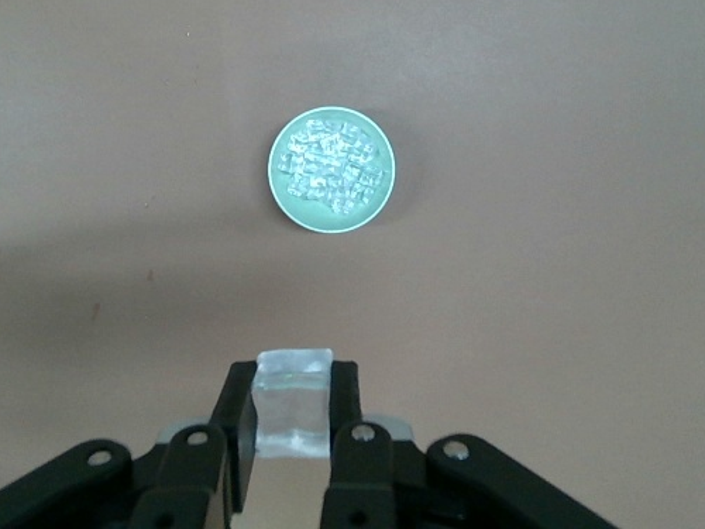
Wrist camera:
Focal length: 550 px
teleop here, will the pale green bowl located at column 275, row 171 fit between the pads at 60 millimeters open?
No.
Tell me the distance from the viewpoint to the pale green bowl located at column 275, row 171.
That's 59 centimeters.
